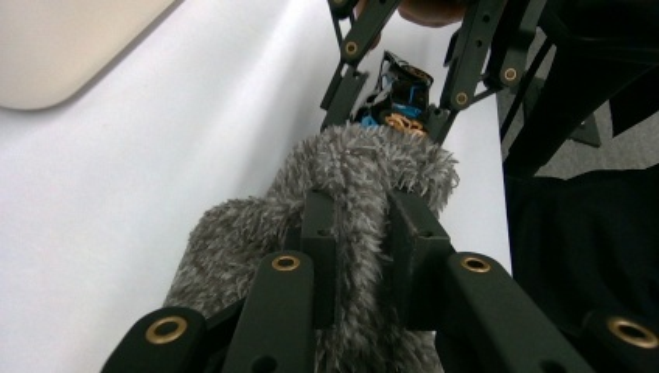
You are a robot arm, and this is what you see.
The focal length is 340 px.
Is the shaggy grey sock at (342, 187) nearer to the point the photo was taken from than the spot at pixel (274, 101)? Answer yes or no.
yes
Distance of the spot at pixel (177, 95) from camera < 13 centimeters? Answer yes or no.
no
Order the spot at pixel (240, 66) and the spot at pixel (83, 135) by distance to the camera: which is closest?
spot at pixel (83, 135)
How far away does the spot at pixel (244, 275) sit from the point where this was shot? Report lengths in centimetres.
10.3
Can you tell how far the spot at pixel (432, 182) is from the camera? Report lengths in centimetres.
10.1
